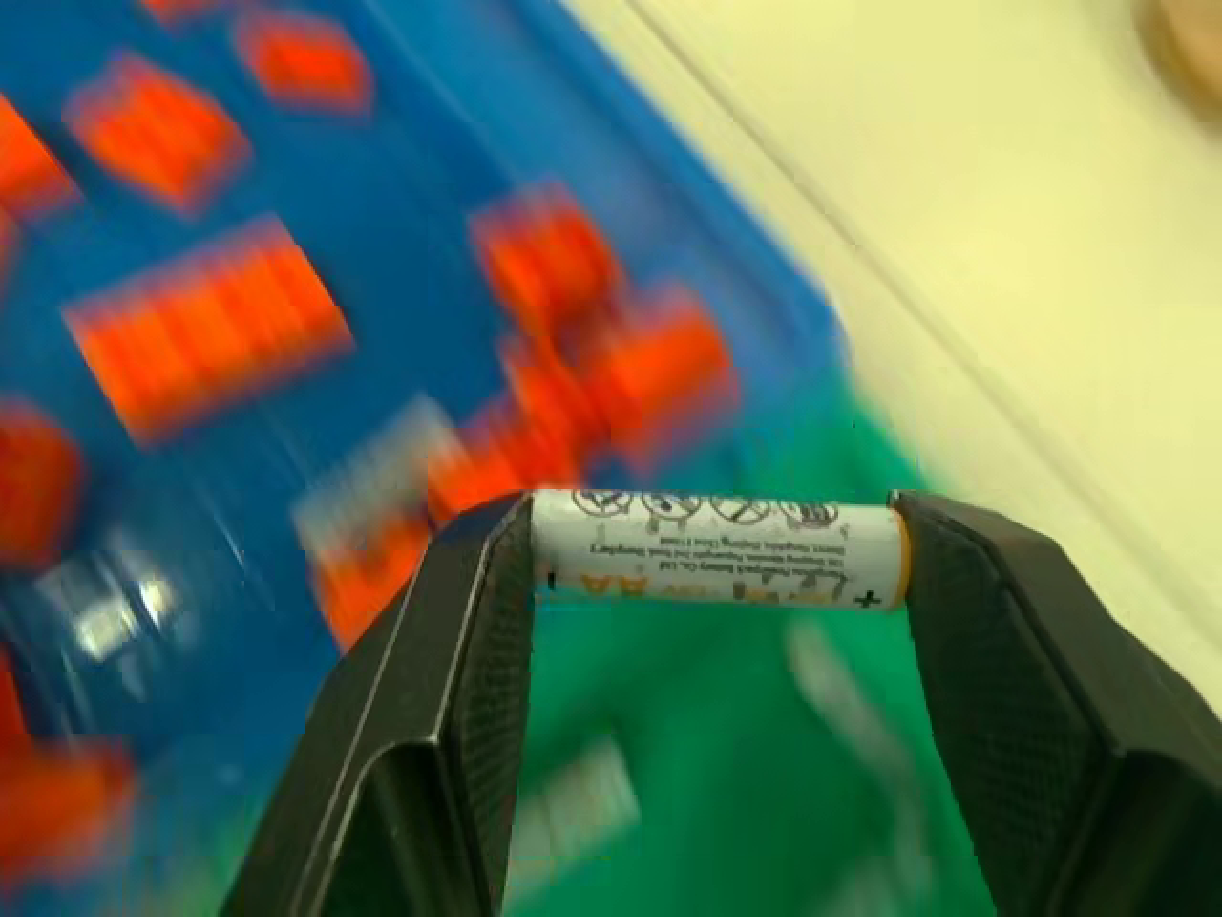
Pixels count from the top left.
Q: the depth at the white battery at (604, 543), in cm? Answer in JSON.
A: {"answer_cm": 9.5}
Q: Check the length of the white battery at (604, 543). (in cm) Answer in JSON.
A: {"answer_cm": 4.7}
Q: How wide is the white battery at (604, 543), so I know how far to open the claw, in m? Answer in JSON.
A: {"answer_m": 0.013}
